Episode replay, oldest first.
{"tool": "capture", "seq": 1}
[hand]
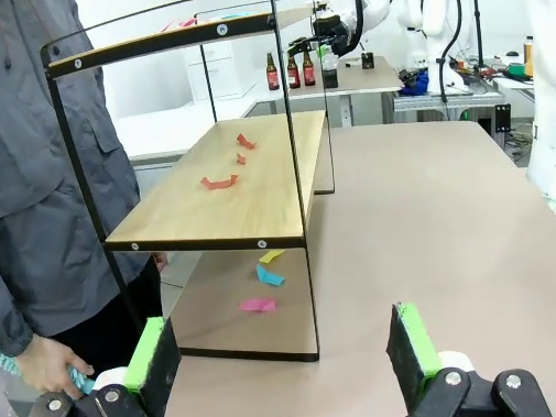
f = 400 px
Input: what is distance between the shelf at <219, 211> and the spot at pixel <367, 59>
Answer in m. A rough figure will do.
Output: 2.0 meters.
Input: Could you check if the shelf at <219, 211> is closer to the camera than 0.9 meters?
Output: Yes.
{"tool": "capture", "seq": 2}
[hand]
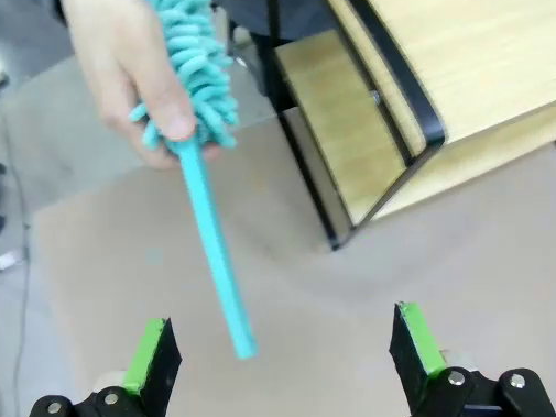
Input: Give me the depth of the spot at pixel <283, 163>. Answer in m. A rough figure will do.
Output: 0.5 meters.
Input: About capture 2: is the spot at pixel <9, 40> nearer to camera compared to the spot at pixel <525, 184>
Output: No.
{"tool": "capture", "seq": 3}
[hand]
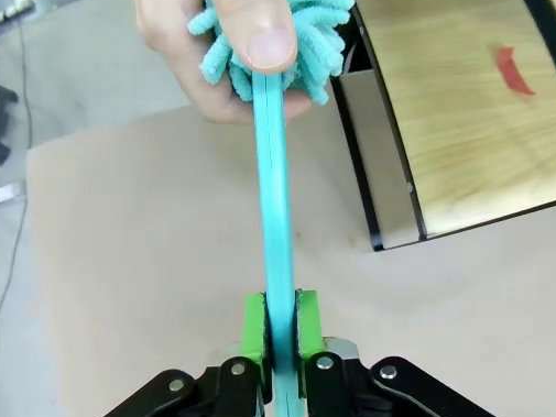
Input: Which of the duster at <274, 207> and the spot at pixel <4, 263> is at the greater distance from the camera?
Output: The spot at pixel <4, 263>.
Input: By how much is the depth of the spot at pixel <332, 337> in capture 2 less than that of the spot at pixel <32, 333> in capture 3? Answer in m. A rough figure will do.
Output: 0.8 meters.
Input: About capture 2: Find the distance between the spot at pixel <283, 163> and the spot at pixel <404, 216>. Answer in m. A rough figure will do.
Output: 0.2 meters.
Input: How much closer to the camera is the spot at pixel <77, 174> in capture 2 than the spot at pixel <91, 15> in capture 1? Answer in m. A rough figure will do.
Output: 0.3 meters.
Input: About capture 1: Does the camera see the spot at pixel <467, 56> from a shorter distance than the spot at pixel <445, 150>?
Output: No.
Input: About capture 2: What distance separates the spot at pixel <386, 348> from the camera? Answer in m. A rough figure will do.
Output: 0.5 meters.
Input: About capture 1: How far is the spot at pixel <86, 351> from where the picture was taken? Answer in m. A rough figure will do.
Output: 0.6 meters.
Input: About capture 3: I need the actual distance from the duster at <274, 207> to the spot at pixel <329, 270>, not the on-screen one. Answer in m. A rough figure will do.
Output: 0.3 meters.
